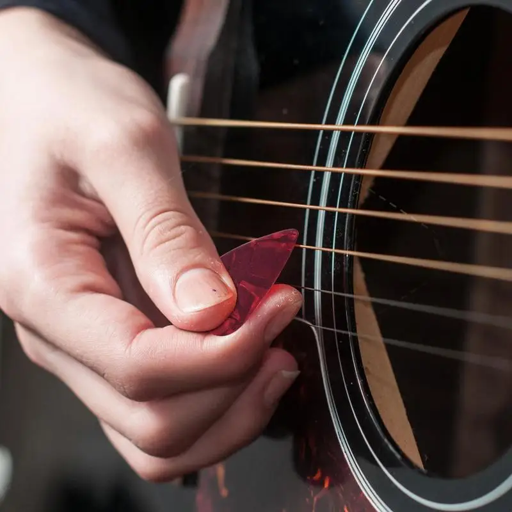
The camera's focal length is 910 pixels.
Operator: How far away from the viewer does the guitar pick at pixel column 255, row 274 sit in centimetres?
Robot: 19
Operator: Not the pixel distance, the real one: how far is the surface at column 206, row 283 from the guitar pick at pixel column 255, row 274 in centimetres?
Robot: 1
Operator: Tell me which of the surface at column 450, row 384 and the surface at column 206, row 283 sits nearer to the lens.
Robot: surface at column 206, row 283
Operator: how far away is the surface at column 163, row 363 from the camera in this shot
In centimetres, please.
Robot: 19
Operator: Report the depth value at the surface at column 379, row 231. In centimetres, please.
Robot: 20
